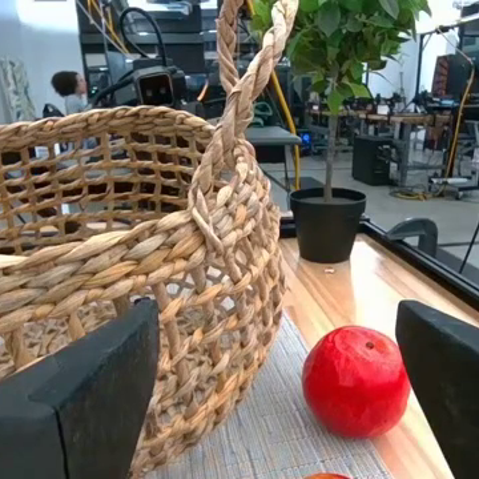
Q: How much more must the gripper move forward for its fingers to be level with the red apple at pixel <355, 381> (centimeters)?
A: about 14.6 centimetres
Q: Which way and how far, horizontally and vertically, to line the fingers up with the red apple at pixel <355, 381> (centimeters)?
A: 6.5 centimetres to the right and 13.6 centimetres down
